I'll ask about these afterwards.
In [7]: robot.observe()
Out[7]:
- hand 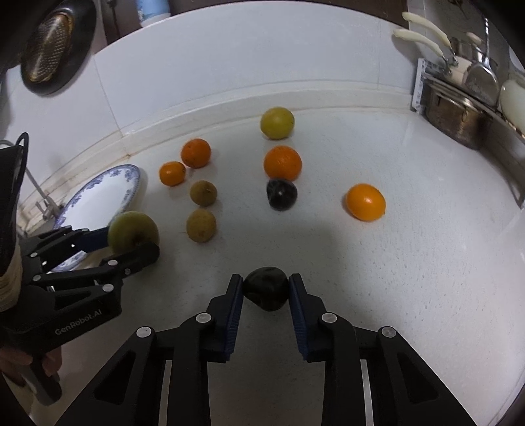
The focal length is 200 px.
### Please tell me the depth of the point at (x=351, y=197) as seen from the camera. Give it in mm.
About 164 mm.

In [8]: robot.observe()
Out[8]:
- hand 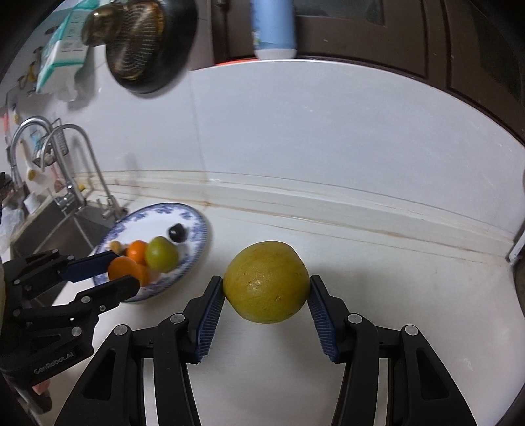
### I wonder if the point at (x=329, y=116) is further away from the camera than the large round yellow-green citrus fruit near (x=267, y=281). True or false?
True.

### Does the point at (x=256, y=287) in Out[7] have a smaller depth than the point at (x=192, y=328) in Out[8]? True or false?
False.

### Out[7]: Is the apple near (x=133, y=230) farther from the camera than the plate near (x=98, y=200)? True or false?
False.

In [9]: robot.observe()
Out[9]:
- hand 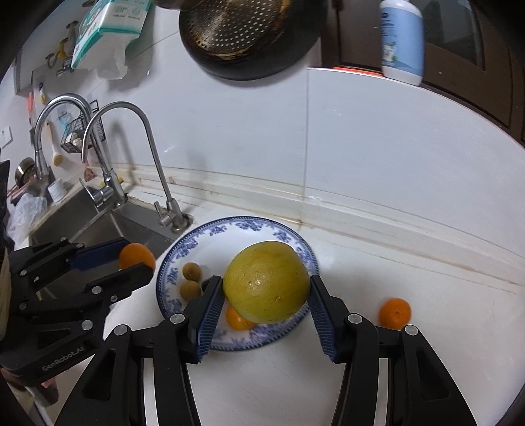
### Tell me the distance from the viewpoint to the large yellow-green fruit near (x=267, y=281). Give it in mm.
About 97 mm.

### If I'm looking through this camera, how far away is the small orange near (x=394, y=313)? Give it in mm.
About 174 mm.

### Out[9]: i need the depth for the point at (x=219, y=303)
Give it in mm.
About 105 mm.

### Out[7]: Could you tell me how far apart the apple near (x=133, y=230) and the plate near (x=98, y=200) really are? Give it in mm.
About 193 mm.

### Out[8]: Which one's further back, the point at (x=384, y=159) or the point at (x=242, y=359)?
The point at (x=384, y=159).

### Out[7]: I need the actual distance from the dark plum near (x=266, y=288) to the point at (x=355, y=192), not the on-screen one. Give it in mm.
About 113 mm.

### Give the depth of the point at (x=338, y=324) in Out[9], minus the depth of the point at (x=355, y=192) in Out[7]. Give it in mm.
-90 mm.

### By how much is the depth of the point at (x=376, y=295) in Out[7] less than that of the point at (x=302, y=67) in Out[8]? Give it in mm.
67 mm.

